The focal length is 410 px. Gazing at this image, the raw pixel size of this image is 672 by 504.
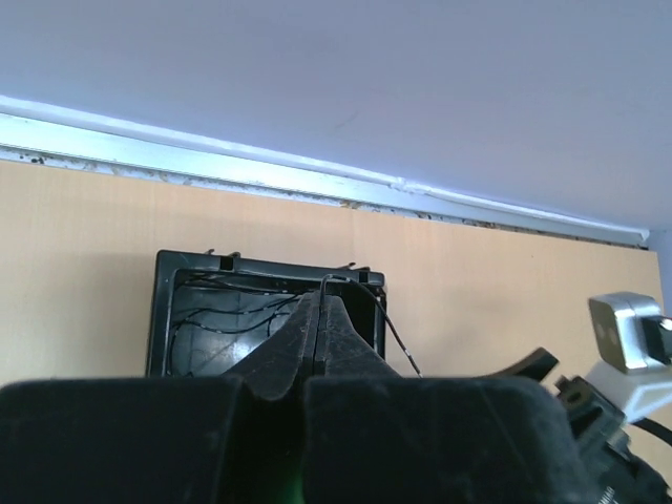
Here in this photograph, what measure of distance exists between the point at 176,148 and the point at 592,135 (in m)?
0.317

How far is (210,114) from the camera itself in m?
0.277

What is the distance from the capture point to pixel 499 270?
457 millimetres

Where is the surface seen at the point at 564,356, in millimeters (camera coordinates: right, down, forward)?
(276, 121, 499)

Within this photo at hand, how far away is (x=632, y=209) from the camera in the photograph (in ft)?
1.744

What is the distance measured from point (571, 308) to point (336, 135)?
39.6 centimetres

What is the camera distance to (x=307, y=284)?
0.846ft

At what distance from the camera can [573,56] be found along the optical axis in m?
0.217

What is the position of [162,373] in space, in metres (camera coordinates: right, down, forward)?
(-0.085, 0.055, 0.196)

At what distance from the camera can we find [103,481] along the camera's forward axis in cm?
3.0

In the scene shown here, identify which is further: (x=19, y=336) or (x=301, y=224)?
(x=301, y=224)

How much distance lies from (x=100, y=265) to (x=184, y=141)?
107 mm

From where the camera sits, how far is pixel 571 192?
0.457 metres

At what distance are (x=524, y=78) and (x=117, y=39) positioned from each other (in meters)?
0.220

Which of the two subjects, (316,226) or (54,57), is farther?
(316,226)

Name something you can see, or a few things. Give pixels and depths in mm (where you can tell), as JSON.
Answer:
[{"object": "thin black cable", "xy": [394, 333]}, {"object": "metal rail", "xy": [264, 173], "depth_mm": 338}]

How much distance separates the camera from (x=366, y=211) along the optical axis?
371 millimetres

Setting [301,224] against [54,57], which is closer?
[54,57]
